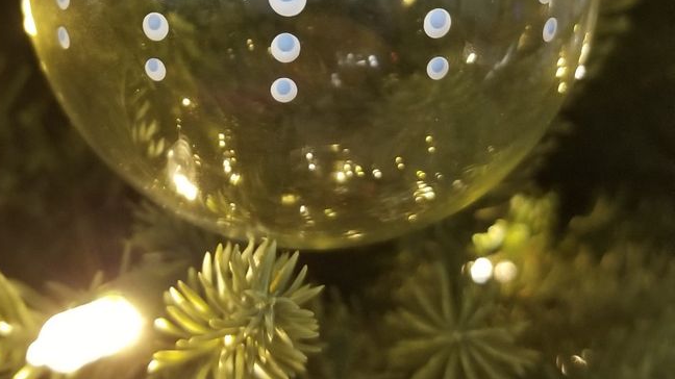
Question: What depth would a depth sensor at the camera report for the string light near (85, 334) in inches? No need to be exact. Number only.
Answer: 10

